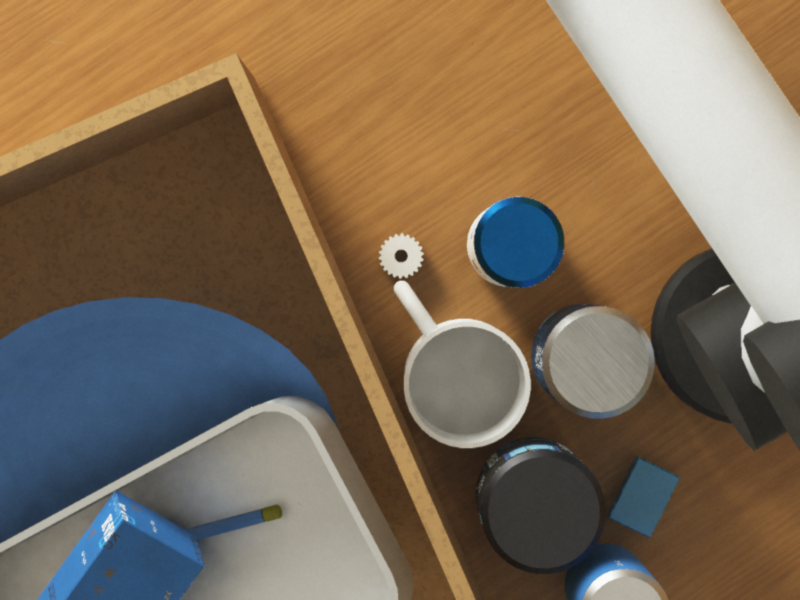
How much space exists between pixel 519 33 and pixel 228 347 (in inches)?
11.86

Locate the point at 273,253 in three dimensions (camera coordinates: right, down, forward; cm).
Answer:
(-8.0, -3.0, 146.4)

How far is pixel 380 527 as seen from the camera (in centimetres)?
131.1

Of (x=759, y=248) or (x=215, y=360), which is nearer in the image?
(x=759, y=248)

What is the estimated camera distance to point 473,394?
146.4 cm

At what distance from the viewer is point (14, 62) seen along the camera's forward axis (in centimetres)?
146.5

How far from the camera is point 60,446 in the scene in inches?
53.72

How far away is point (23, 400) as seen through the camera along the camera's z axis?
1339 millimetres

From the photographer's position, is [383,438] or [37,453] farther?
[383,438]

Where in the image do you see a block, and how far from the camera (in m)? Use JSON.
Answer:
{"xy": [642, 496], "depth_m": 1.451}

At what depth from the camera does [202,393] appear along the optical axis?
4.419 feet

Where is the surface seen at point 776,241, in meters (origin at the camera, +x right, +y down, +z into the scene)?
(0.168, -0.026, 1.026)

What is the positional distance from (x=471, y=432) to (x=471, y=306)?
0.080 meters

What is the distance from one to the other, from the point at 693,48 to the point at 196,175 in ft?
1.645

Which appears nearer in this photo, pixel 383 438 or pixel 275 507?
pixel 275 507

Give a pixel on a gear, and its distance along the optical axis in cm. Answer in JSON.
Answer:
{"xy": [396, 246], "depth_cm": 145.2}

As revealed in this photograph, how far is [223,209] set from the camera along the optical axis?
1463 mm

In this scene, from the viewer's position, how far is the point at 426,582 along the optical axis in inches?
57.73

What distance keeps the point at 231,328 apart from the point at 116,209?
197mm
